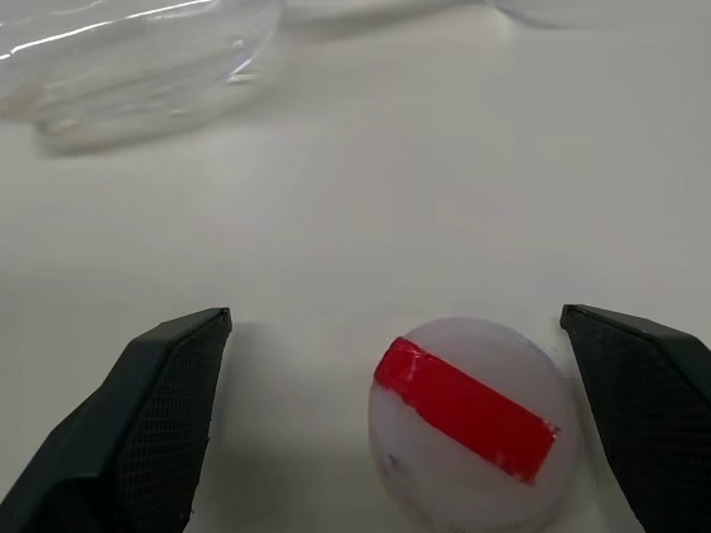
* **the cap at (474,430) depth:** 8.0 cm.
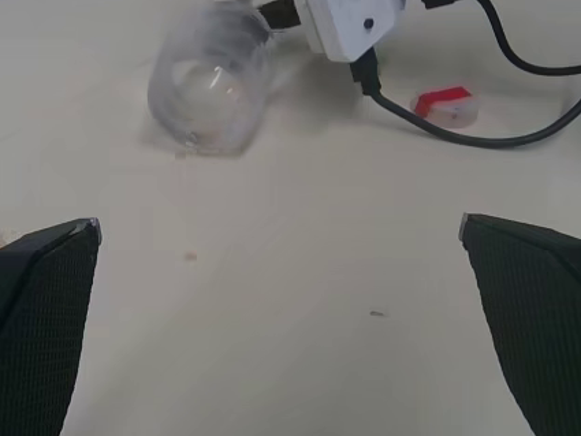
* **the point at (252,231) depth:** 26.7 cm.
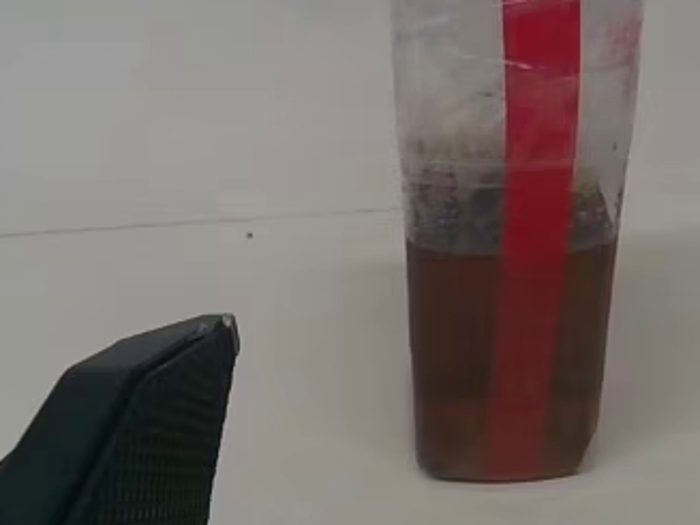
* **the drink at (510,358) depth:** 17.8 cm.
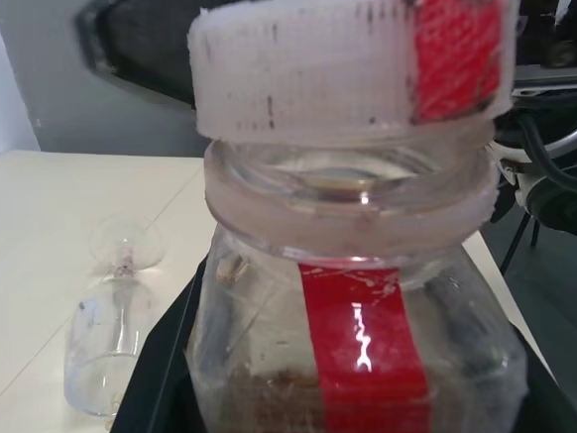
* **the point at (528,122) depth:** 21.7 cm.
